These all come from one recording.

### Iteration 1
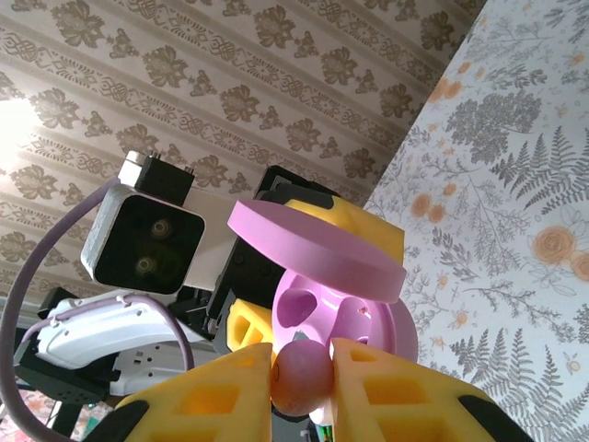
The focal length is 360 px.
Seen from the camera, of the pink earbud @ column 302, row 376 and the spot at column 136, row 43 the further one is the spot at column 136, row 43.
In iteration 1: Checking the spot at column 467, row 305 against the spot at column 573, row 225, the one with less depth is the spot at column 573, row 225.

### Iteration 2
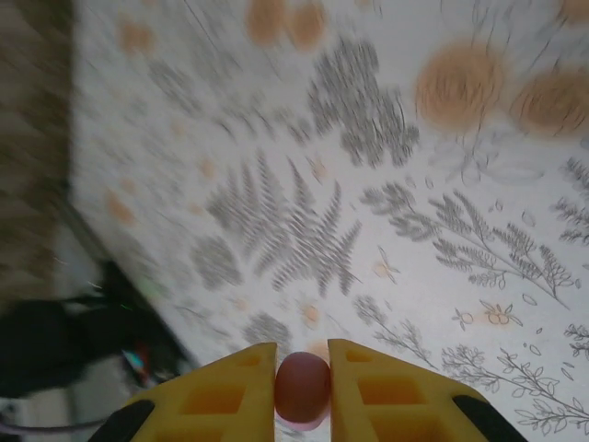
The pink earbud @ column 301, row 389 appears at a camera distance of 3.1 inches.
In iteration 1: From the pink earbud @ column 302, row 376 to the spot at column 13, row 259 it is 32.5 inches.
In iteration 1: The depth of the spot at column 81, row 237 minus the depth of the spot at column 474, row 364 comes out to 11.9 inches.
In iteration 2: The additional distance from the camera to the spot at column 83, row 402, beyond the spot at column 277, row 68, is 16.6 inches.
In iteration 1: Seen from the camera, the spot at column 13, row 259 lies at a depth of 27.2 inches.
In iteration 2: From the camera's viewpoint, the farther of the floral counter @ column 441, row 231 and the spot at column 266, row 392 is the floral counter @ column 441, row 231.
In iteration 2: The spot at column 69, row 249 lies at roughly 24.1 inches from the camera.
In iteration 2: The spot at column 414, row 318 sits 7.9 inches from the camera.
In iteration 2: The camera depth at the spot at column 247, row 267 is 11.6 inches.
